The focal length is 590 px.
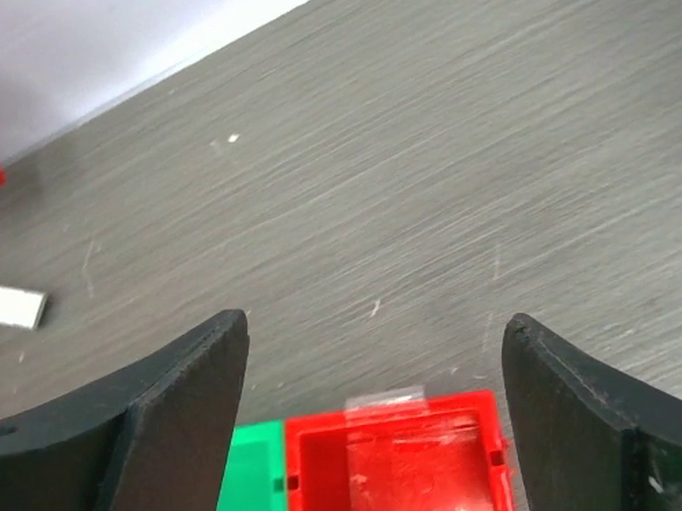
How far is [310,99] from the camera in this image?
1.688 ft

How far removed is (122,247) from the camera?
1.734ft

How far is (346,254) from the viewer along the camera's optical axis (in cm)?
45.0

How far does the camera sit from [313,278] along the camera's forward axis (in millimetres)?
453

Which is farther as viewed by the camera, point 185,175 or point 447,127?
point 185,175

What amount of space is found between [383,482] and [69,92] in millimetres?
476

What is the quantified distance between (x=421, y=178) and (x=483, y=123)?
0.210 ft

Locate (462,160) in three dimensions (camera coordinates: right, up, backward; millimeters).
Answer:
(93, 72, -445)

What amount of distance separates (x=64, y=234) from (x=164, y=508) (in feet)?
1.687

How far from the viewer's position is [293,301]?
0.453 metres

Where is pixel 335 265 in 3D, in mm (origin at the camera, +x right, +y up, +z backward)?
(-3, -8, -451)

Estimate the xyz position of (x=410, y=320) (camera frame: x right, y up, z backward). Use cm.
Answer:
(5.0, -4.6, -41.5)

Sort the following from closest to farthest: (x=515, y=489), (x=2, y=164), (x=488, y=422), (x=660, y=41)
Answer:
(x=488, y=422) < (x=515, y=489) < (x=660, y=41) < (x=2, y=164)

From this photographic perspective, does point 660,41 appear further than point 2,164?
No

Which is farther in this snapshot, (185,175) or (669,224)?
(185,175)

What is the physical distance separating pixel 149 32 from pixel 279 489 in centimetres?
44.0

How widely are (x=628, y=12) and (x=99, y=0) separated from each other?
44.3cm

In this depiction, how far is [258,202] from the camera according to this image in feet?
1.625

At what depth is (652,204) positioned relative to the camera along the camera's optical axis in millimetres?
384

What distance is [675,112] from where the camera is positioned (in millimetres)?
400

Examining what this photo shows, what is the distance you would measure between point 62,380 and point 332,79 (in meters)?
0.339

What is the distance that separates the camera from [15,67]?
558 millimetres

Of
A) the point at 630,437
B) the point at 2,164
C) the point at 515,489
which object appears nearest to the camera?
the point at 630,437
